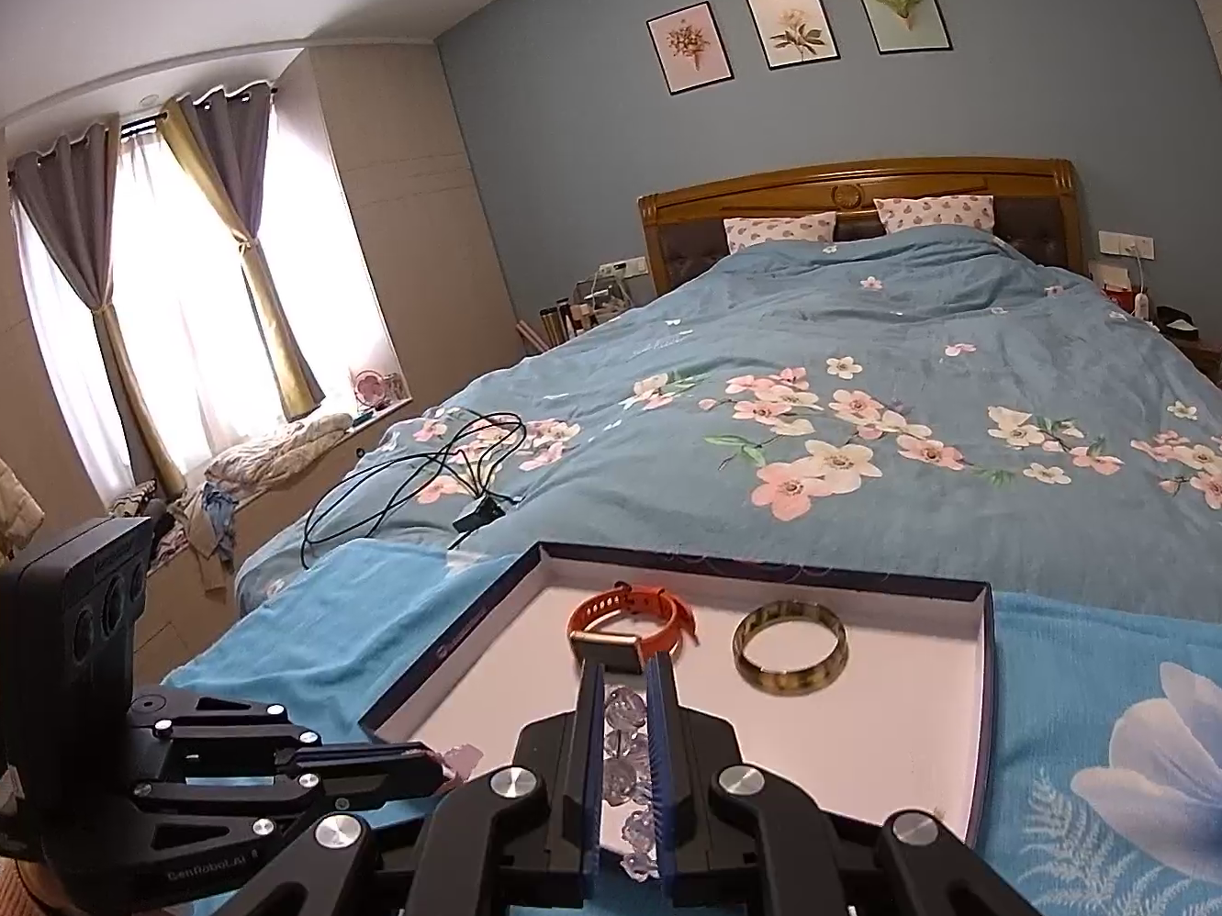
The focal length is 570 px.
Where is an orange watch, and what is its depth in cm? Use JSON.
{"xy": [620, 653], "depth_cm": 29.8}
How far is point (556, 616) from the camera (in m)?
0.37
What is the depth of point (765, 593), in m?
0.32
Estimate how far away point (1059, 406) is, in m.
0.63
